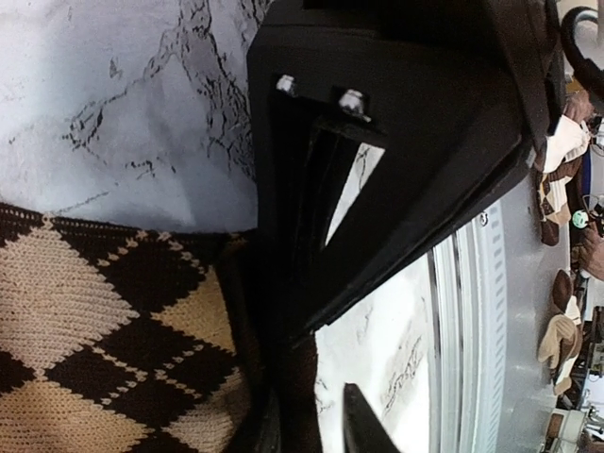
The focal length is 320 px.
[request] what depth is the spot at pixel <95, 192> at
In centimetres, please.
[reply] It's about 7.0 centimetres away.
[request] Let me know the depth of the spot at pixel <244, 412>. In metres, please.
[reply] The spot at pixel <244, 412> sits about 0.085 metres away.
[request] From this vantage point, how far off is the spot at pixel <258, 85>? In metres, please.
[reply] The camera is 0.072 metres from the spot at pixel <258, 85>.
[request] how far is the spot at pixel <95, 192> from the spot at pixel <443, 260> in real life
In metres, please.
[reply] Somewhere around 0.164 metres.
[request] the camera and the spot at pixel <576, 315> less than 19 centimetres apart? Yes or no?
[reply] no
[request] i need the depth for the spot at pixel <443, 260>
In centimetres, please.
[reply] It's roughly 16.7 centimetres from the lens.
